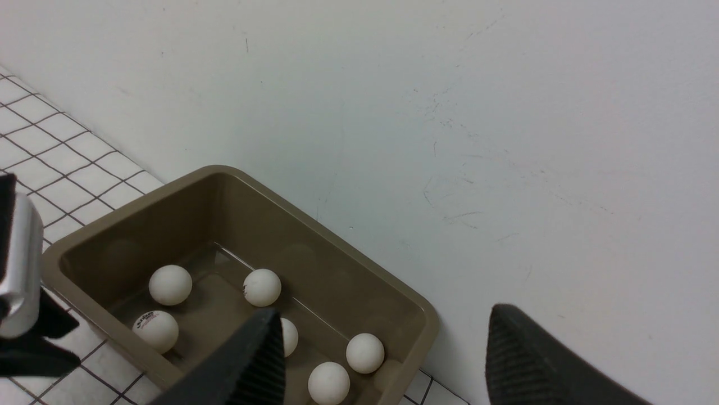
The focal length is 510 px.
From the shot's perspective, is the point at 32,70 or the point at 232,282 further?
the point at 32,70

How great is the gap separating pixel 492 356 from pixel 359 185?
1.326 ft

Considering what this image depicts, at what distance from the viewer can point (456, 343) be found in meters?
0.542

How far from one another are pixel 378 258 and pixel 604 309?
22.1 centimetres

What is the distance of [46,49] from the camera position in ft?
2.112

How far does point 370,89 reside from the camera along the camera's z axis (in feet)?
1.502

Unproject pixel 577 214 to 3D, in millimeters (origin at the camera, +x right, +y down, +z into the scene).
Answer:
(169, 2, 419)

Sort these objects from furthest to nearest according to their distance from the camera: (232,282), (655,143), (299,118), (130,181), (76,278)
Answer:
1. (130,181)
2. (232,282)
3. (299,118)
4. (76,278)
5. (655,143)

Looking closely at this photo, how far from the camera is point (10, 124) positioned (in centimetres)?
62.6

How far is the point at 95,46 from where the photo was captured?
600 mm

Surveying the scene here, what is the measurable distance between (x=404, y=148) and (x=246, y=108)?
18.2cm

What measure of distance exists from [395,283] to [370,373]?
0.100 m

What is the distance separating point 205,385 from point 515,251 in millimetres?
411

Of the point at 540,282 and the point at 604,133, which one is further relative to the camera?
the point at 540,282

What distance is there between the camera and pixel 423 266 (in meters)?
0.518

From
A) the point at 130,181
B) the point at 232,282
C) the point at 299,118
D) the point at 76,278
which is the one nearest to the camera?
the point at 76,278

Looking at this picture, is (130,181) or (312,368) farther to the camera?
(130,181)

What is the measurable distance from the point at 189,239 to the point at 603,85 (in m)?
0.437

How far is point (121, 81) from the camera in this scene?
606mm

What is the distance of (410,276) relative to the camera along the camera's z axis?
53.3 cm

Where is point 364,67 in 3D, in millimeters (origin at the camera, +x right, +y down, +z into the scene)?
(-5, -127, 451)

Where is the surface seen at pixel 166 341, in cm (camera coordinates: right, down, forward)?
(-18.2, 11.6, 45.8)

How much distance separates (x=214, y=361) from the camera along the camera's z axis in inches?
3.52
